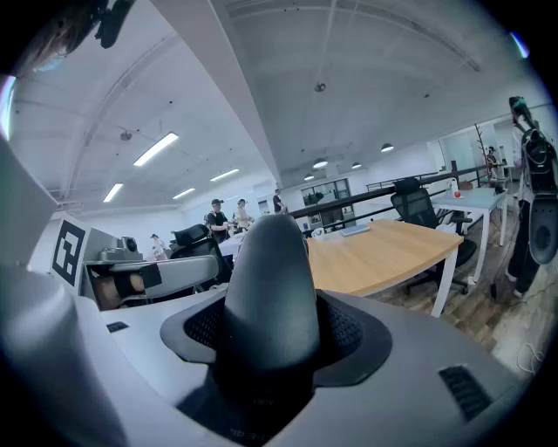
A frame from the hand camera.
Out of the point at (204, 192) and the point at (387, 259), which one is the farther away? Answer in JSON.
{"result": "point at (204, 192)"}
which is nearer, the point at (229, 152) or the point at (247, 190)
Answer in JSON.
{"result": "point at (229, 152)"}
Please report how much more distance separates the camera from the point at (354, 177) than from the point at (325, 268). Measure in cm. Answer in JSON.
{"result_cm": 577}
